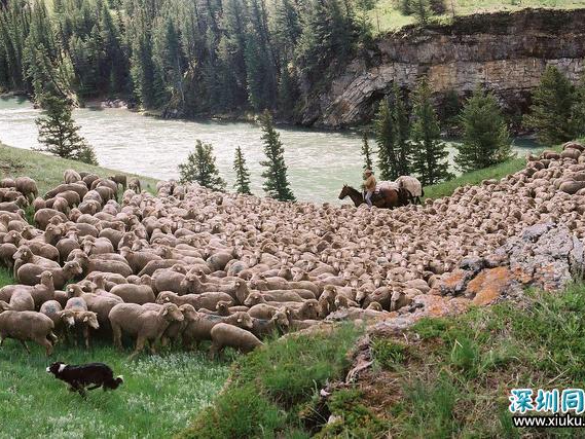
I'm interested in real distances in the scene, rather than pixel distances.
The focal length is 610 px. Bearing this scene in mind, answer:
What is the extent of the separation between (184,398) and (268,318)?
3.41 meters

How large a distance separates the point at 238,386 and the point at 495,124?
41585mm

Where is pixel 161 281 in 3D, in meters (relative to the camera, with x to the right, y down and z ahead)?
(-3.11, 1.47, 14.60)

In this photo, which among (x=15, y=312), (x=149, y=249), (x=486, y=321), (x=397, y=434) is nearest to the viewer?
(x=397, y=434)

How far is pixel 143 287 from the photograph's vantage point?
13.9 metres

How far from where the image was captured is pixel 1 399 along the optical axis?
960 centimetres

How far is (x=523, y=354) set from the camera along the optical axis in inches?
270

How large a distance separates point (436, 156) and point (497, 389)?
149 feet

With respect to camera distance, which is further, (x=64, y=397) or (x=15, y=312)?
(x=15, y=312)

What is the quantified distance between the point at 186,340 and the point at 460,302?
5.71 metres

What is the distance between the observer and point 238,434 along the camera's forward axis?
715 cm

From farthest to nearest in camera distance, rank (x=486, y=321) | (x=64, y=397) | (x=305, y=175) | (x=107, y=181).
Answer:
(x=305, y=175) → (x=107, y=181) → (x=64, y=397) → (x=486, y=321)

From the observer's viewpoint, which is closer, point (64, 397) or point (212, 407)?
point (212, 407)

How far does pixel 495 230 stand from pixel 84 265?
42.1 feet

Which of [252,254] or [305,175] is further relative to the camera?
[305,175]

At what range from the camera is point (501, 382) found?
260 inches

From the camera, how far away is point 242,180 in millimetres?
52160

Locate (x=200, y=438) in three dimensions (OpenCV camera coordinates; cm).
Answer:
(-107, 257, 719)

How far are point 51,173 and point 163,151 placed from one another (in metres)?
51.2

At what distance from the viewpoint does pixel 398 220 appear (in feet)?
80.8

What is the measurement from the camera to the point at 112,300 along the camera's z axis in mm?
12988

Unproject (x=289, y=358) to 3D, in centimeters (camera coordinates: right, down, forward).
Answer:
(-4, 184, 813)

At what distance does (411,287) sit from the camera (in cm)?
1530
